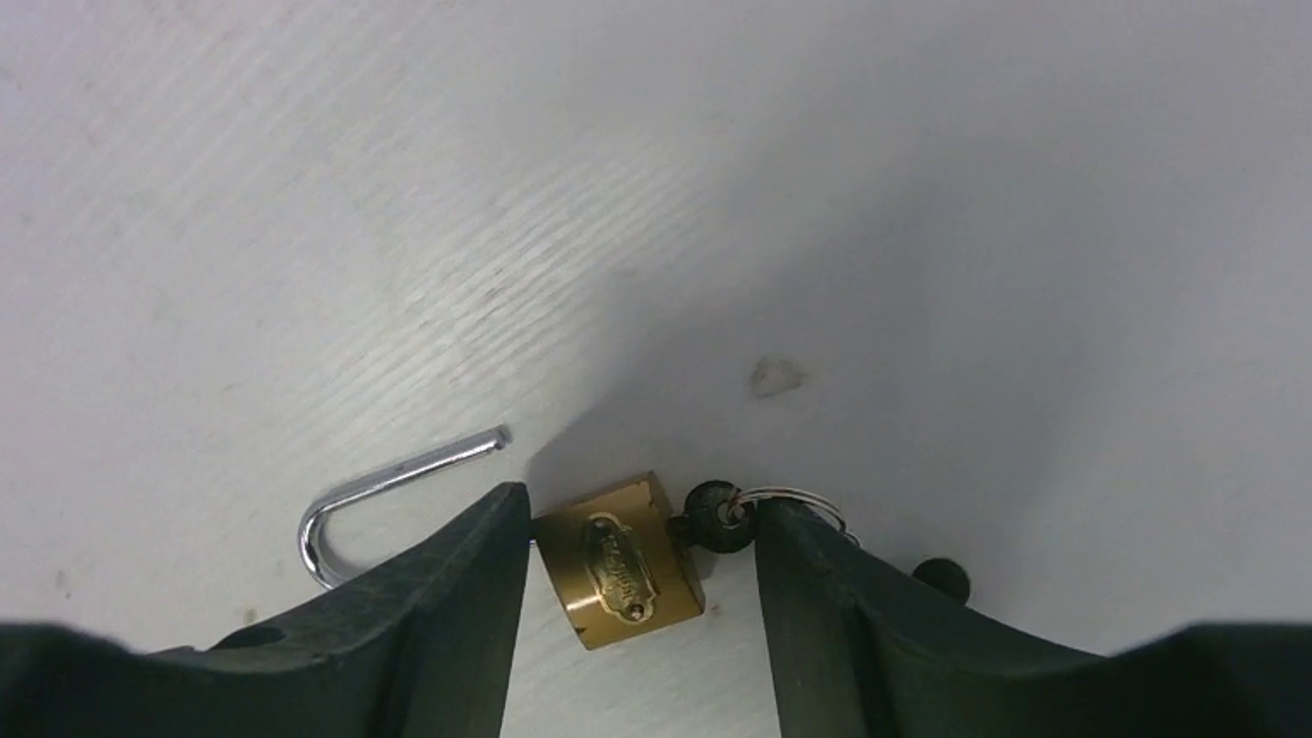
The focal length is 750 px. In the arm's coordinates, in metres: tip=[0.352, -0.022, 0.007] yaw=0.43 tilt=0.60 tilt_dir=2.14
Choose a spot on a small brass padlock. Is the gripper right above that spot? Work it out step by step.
Small brass padlock: pixel (622, 572)
Going straight down, the gripper lands at: (640, 501)
Gap right in the image ≈ -0.003 m
Gap up in the image ≈ -0.012 m
Image right, in the arm's axes = (cos(yaw), sin(yaw)) = (cos(0.43), sin(0.43)) = (0.909, 0.417)
Image up, in the arm's axes = (-sin(yaw), cos(yaw)) = (-0.417, 0.909)
Move = gap right * image right + gap up * image up = -0.003 * (0.909, 0.417) + (-0.012) * (-0.417, 0.909) = (0.002, -0.012) m
New position = tip + move = (0.352, -0.022) + (0.002, -0.012) = (0.354, -0.034) m
Distance to move = sqrt(0.002^2 + (-0.012)^2) = 0.012 m
Lined up (within 0.02 m)? 0.012 < 0.02, so yes
